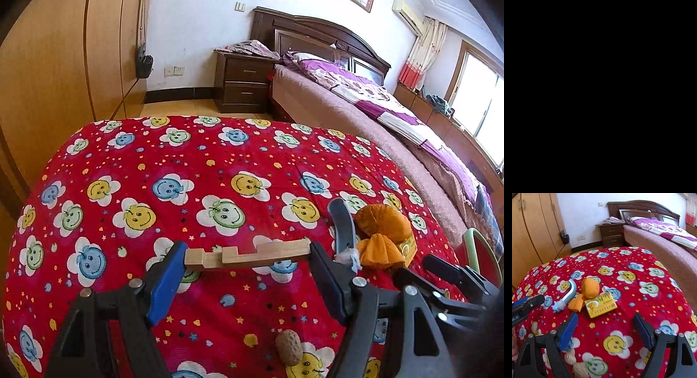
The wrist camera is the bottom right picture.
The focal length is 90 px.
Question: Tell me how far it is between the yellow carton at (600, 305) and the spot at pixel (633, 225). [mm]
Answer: 1562 mm

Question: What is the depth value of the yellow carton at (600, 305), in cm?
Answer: 12 cm

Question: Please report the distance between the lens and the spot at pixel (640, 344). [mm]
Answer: 87 mm

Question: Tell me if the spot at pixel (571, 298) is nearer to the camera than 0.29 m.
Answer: Yes

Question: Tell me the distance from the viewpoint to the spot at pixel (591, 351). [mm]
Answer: 91 mm

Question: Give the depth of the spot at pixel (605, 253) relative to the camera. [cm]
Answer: 27 cm

